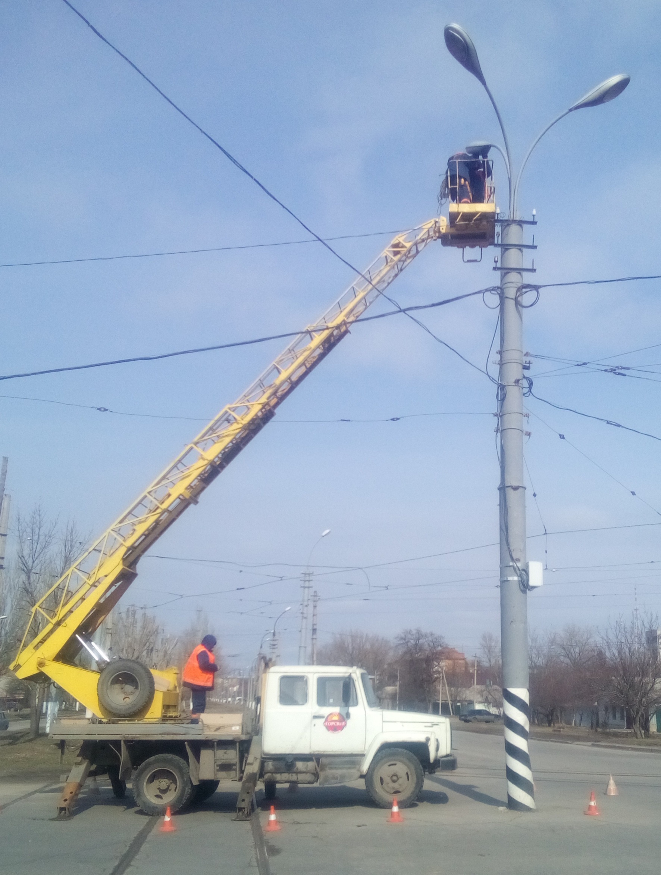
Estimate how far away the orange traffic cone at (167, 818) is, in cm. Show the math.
Edge pixels: (167, 806), (174, 831)
Physical span ≈ 36.4 cm
Span in the image = √((174 - 167)² + (831 - 806)²) = 26 px
Focal length ≈ 780 px
Distance from the camera = focal length · physical span / span in the image = 780 · 36.4 / 26 = 1092.0 cm
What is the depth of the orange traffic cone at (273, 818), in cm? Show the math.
Edge pixels: (271, 805), (278, 830)
Physical span ≈ 37.0 cm
Span in the image = √((278 - 271)² + (830 - 805)²) = 26 px
Distance from the camera = focal length · physical span / span in the image = 780 · 37.0 / 26 = 1110.0 cm
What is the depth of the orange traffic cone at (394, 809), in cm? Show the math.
Edge pixels: (396, 797), (389, 822)
Physical span ≈ 37.6 cm
Span in the image = √((396 - 389)² + (822 - 797)²) = 26 px
Distance from the camera = focal length · physical span / span in the image = 780 · 37.6 / 26 = 1128.0 cm
